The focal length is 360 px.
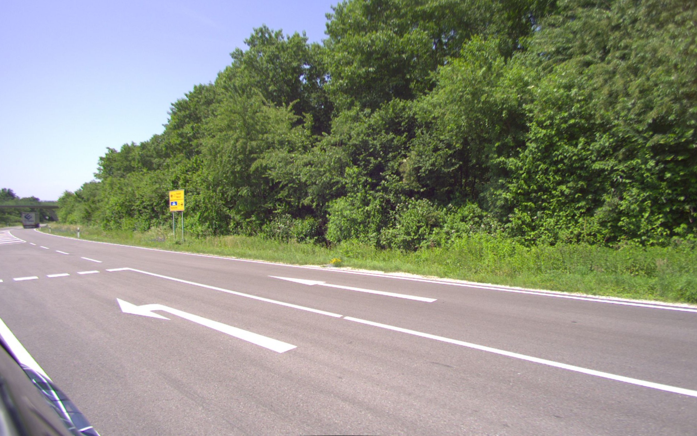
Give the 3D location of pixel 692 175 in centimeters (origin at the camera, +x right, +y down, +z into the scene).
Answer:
(917, -105, 950)

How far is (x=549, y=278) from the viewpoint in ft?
27.6

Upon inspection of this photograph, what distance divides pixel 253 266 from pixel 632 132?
1154 centimetres

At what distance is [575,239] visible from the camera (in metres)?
11.1

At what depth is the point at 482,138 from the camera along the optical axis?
46.5ft

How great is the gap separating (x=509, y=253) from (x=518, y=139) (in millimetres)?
4099

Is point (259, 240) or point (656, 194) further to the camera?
point (259, 240)

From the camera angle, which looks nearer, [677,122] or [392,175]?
[677,122]

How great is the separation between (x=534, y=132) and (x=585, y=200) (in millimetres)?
2650

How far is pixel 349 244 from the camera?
14.5 meters

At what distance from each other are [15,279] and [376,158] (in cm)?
1345

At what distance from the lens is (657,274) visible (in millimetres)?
8109

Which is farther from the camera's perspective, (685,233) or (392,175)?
(392,175)

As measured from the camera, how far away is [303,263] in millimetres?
12877

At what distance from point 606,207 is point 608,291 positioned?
3.81 meters

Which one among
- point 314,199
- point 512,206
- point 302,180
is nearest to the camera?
point 512,206

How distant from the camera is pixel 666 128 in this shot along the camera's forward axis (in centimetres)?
986

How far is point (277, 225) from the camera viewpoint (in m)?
22.0

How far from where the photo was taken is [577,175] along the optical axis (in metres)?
10.9

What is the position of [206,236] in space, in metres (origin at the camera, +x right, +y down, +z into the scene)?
(-9.66, 1.35, 25.69)

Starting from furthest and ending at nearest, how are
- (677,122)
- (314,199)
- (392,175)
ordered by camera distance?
1. (314,199)
2. (392,175)
3. (677,122)

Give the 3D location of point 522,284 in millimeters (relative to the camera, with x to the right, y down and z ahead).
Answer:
(4244, 1552, 8561)

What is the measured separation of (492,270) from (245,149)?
51.5 feet
